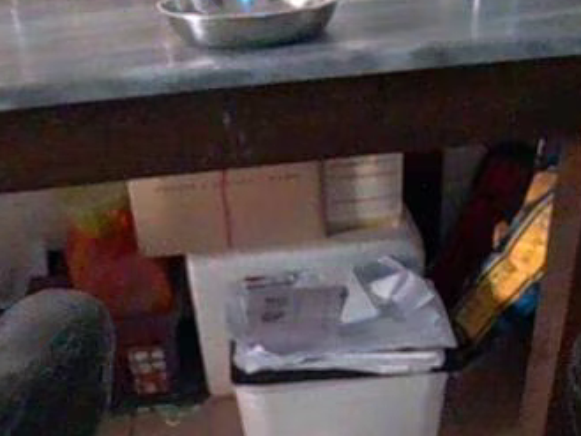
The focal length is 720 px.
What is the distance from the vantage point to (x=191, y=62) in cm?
56.1

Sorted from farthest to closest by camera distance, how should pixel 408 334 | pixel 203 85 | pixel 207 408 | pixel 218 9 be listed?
pixel 207 408 → pixel 408 334 → pixel 218 9 → pixel 203 85

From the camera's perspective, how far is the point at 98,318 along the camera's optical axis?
0.095 m

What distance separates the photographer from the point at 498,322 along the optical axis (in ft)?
3.661

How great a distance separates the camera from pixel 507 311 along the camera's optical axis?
109.3 centimetres

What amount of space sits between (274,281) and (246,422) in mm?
224

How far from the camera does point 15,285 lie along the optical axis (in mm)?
1211

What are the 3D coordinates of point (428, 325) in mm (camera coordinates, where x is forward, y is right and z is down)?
(996, 193, 151)

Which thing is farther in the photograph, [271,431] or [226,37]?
[271,431]

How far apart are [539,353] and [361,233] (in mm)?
425

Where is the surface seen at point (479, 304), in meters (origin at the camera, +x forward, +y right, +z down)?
(1.100, 0.292, 0.134)

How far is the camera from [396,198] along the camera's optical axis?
118.2 centimetres

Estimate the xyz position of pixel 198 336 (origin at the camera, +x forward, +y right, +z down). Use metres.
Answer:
(1.184, -0.153, 0.197)

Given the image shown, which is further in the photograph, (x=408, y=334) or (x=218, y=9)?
(x=408, y=334)

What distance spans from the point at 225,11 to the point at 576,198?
1.205 feet

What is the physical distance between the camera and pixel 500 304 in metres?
1.071

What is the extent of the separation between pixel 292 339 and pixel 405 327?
6.28 inches

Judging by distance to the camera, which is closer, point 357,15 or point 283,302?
point 357,15

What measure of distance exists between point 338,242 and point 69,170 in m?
0.613

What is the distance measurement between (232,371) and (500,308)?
1.368 feet

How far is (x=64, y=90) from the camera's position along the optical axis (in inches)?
21.21

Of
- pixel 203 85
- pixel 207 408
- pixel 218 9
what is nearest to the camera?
pixel 203 85

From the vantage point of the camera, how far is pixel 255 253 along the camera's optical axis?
1.128 m
